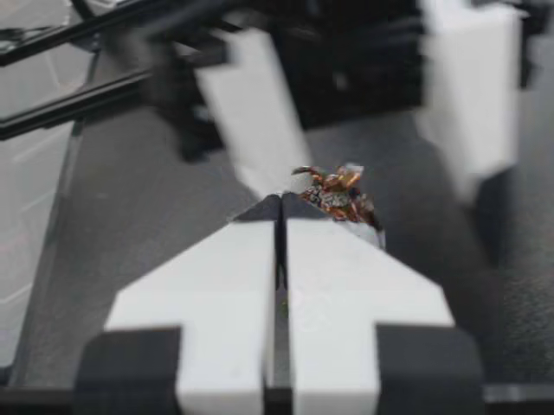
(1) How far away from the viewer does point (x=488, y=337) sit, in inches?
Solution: 13.1in
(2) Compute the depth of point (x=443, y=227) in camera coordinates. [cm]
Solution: 38.6cm
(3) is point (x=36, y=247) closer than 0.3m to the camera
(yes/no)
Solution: no
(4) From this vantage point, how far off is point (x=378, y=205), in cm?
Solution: 41.7cm
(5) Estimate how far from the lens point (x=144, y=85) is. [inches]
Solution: 24.1in
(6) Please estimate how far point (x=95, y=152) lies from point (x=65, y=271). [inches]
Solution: 5.8in
